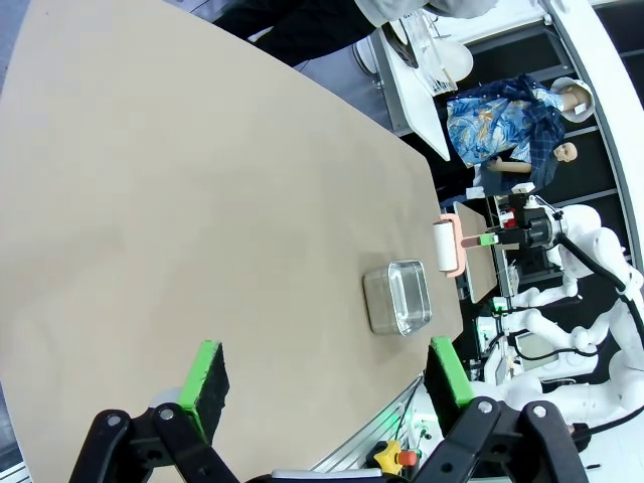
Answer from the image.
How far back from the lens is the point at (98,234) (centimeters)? Roughly 25.9 cm.
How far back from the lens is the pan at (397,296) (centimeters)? Roughly 59.3 cm.
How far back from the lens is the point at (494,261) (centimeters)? Roughly 290.2 cm.
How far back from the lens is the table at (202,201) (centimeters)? Roughly 36.3 cm.
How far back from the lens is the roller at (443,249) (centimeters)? Roughly 73.8 cm.
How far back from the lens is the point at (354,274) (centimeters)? Roughly 59.5 cm.
